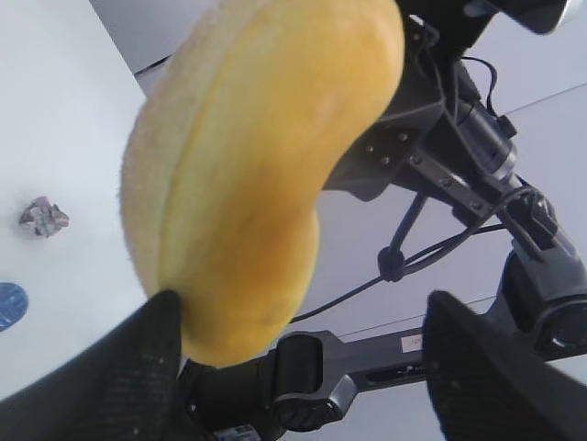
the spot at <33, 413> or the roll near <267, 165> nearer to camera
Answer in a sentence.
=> Of the two, the spot at <33, 413> and the roll near <267, 165>, the one nearest the camera is the spot at <33, 413>.
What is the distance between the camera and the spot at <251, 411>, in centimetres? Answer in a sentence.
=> In camera coordinates, the spot at <251, 411> has a depth of 50.7 cm.
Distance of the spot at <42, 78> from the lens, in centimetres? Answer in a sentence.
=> The estimated depth of the spot at <42, 78> from the camera is 53.3 cm.
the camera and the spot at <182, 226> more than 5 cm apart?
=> Yes
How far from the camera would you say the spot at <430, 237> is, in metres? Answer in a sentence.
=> The z-distance from the camera to the spot at <430, 237> is 1.030 m.
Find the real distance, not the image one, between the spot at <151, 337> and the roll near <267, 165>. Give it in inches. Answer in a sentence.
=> The estimated distance from the roll near <267, 165> to the spot at <151, 337> is 1.8 in.
